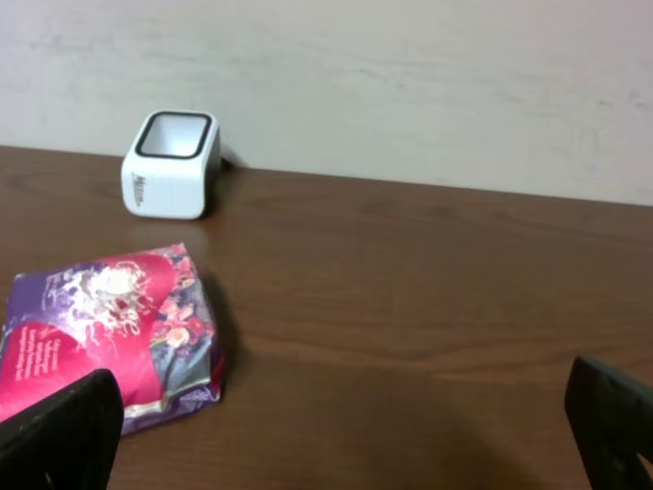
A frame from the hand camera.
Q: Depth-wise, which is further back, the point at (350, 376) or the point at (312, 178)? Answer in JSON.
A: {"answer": "point at (312, 178)"}
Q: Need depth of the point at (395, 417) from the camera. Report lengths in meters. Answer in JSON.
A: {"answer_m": 0.287}
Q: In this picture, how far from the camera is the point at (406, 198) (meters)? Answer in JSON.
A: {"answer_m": 0.572}
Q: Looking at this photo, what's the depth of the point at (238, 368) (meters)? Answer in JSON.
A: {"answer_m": 0.315}
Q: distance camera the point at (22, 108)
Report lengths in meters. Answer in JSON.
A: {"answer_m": 0.616}
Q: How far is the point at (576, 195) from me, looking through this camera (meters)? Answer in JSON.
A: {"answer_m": 0.600}
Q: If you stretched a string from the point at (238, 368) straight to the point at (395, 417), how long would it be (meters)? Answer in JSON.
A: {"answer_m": 0.113}
